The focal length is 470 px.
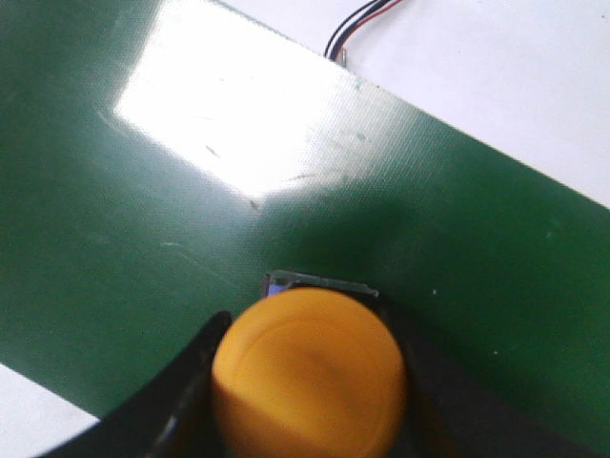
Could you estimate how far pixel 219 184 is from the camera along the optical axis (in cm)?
16.4

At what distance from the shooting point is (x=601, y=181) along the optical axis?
9.07 inches

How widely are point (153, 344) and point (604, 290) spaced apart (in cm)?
15.6

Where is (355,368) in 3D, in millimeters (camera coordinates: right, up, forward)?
(10, -27, 86)

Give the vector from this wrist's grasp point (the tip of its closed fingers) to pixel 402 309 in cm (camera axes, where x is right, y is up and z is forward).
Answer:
(3.2, 0.0, 4.6)

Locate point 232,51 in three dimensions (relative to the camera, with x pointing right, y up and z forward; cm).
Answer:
(-2.4, 5.8, 16.3)

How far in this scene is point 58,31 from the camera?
0.165 metres

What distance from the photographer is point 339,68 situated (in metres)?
0.163

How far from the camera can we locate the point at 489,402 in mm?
74

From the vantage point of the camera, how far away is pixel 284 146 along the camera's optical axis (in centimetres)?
16.3

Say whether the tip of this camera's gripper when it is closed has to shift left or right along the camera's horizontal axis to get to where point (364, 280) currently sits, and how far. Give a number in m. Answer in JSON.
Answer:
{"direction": "right", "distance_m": 0.019}

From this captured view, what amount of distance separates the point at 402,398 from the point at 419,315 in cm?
8.0

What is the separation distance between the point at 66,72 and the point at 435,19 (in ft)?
0.553

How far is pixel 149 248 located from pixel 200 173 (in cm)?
3.2

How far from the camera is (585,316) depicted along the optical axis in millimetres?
162

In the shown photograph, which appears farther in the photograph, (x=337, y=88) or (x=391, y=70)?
(x=391, y=70)

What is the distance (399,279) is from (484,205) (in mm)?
38

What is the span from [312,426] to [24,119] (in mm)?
148

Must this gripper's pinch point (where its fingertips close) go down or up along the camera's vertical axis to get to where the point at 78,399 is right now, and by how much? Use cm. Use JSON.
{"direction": "down", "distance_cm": 3.2}

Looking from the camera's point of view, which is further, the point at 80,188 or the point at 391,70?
the point at 391,70

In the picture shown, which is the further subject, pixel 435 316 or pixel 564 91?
pixel 564 91

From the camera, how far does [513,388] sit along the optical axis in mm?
162

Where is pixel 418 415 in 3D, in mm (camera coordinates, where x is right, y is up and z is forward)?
(20, -34, 80)

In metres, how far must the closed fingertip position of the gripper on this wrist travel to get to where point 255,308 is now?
0.028

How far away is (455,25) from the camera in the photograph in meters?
0.232
